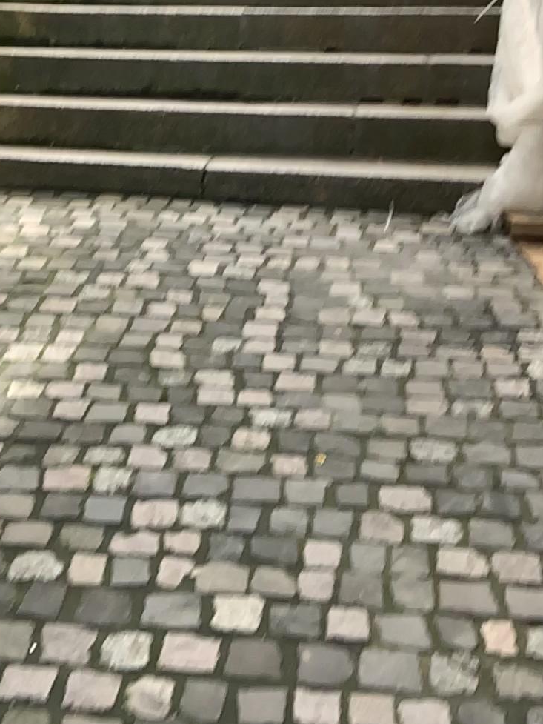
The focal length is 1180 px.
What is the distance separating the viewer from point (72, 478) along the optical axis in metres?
2.55

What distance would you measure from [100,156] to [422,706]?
2.97 meters

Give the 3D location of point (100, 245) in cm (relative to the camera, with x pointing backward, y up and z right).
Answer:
(-379, 38, -55)

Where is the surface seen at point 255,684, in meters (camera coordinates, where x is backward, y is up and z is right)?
(-2.01, -0.53, -0.03)

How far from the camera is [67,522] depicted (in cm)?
240

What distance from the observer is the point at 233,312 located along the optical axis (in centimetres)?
335

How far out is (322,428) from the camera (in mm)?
2769

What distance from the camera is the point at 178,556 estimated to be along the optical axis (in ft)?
7.60

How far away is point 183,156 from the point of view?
450 centimetres

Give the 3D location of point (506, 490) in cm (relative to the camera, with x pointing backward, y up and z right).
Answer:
(-256, -26, 49)

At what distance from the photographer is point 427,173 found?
430 centimetres

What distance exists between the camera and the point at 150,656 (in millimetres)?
2056

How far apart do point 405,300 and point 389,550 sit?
3.98 ft

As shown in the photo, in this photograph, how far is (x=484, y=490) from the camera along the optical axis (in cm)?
256
